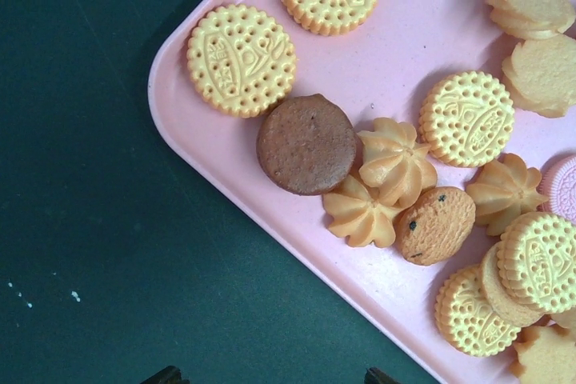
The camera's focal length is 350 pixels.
Prompt: Would a 0.07 m slot accommodate the dark brown cookie @ x=306, y=135 widthwise?
Response: Yes

Prompt: The pink tray — depth?
Response: Approximately 0.173 m.

Prompt: Tell me the distance from the viewpoint to the dark brown cookie @ x=306, y=135.
Response: I'd estimate 0.151 m.

